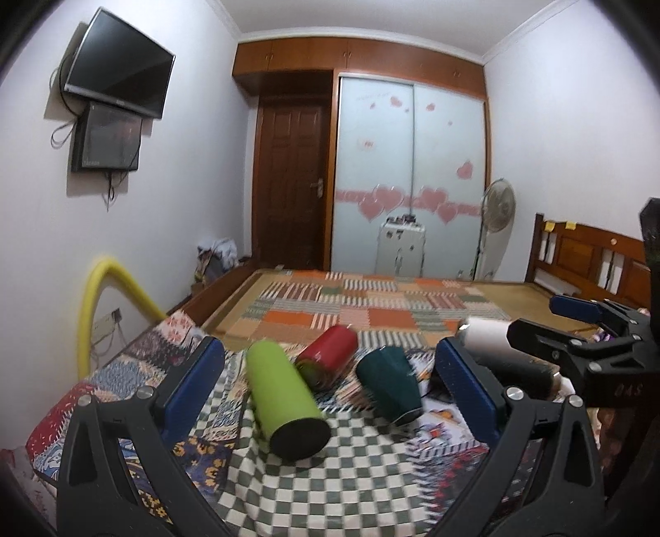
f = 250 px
What's the depth of the bed seen at [289, 475] in this frame, in mm? -> approximately 180 mm
What's nearer the camera in this picture, the point at [434, 178] or the point at [351, 311]? -> the point at [351, 311]
Less than 90 mm between the lens and the green cup seen at [285, 403]? -> no
Quick one: depth of the point at [286, 390], in mm? -> approximately 234 mm
Please estimate how far the bed seen at [289, 475] lies from the point at [351, 311]. Report lengths in mm. -> approximately 823 mm
checking depth order, the point at [177, 408] or the point at [350, 176] nearer the camera? -> the point at [177, 408]
